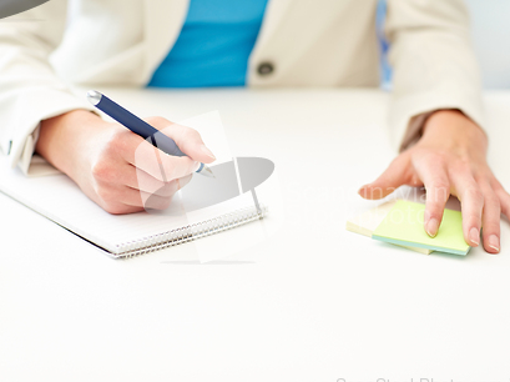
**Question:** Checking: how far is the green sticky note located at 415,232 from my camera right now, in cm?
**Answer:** 64.8 centimeters

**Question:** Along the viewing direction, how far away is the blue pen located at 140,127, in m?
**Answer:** 0.642 meters

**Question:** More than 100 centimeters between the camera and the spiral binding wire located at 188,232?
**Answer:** no

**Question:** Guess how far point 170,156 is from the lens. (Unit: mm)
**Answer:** 637 millimeters

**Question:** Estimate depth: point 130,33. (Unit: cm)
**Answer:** 96.9 centimeters

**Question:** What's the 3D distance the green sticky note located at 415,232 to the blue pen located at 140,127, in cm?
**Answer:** 23.5 centimeters

